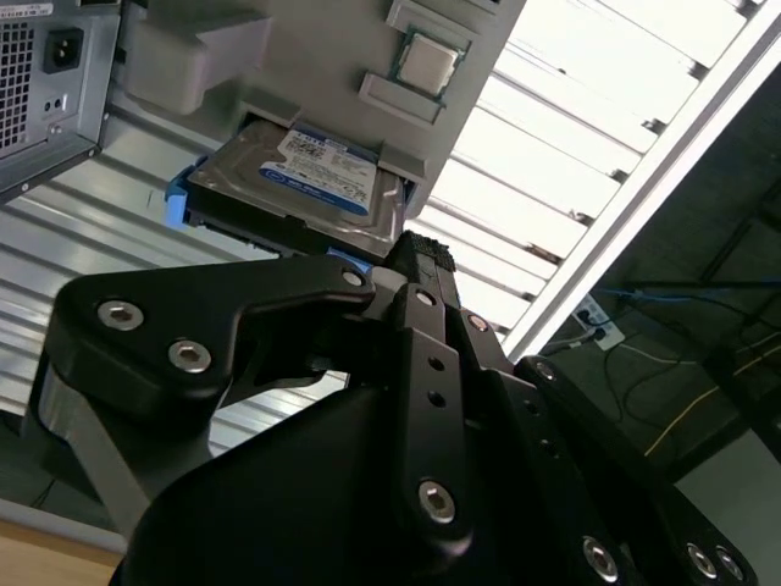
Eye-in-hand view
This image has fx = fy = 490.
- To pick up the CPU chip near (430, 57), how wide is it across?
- 3.3 cm
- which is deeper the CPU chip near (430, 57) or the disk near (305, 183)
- the CPU chip
